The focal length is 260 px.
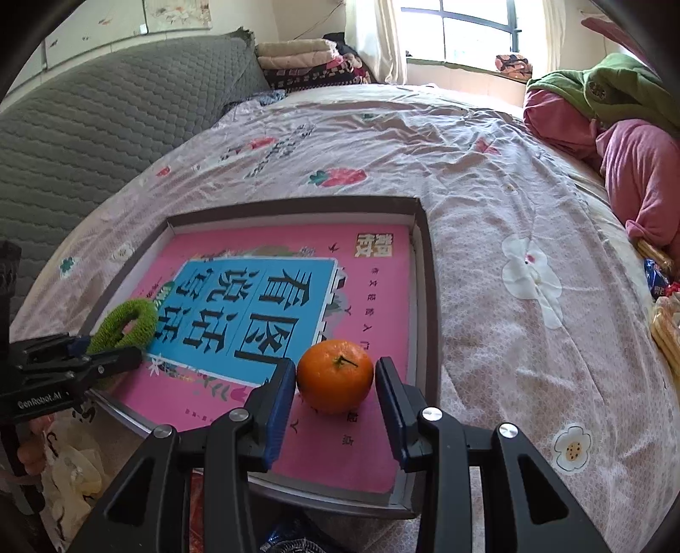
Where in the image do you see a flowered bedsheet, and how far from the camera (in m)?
(488, 191), 0.263 m

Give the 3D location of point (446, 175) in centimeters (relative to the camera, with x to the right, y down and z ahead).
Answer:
(14.5, -16.3, 29.8)

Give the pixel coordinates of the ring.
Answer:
[144, 319]

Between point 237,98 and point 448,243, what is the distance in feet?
4.76

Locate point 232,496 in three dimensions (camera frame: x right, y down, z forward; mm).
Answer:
(-23, 44, 42)

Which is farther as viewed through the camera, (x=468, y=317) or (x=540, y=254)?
(x=540, y=254)

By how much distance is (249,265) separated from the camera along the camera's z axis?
0.730 ft

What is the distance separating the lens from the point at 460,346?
150 millimetres

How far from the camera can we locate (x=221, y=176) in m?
0.38

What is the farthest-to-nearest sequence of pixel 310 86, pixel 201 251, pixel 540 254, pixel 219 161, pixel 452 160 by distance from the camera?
pixel 310 86, pixel 219 161, pixel 452 160, pixel 201 251, pixel 540 254

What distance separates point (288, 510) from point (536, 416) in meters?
0.15

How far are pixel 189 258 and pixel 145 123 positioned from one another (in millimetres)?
861

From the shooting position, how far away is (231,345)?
0.17 meters

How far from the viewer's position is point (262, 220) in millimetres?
257

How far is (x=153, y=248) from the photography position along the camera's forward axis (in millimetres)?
258

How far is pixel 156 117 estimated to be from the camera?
0.62 metres

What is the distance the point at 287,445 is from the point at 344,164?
352 millimetres

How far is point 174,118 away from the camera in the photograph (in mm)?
702

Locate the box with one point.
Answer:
(429, 297)

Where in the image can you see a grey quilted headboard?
(106, 106)

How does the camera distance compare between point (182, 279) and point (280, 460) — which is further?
point (182, 279)
